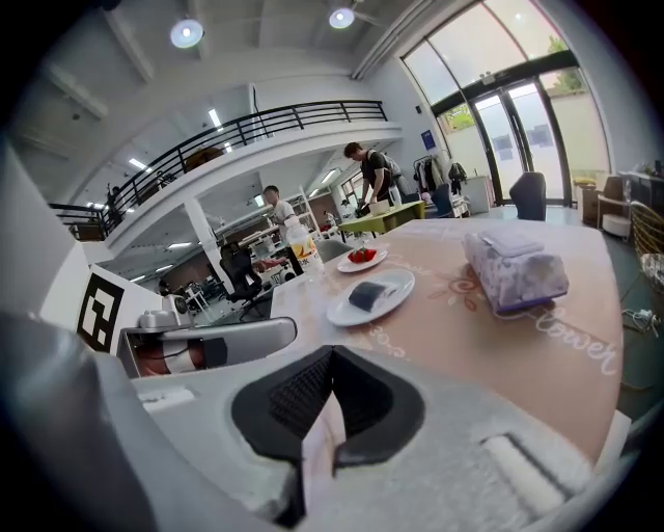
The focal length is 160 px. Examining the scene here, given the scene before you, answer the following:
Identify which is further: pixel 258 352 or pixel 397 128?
pixel 397 128

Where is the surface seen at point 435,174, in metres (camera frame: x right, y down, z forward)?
(2.421, -2.193, 3.046)

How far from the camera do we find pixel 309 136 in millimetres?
2644

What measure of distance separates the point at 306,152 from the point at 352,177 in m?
2.227

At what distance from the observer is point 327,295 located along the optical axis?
1.159 feet

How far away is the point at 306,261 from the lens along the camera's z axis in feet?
1.420

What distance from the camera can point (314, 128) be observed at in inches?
104.39

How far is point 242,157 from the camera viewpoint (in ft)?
7.604

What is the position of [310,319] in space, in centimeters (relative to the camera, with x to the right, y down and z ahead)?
(-4.4, 10.3, 29.1)

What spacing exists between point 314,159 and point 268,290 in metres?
3.309

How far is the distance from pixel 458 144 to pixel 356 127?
2.396 meters

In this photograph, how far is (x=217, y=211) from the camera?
3.473 m

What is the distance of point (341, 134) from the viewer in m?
2.909

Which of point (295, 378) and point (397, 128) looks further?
point (397, 128)

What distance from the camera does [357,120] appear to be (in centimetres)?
312.0

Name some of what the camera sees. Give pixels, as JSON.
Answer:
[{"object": "tablecloth", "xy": [519, 349]}]

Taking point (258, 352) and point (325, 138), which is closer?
point (258, 352)

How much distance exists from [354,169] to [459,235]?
5216 millimetres
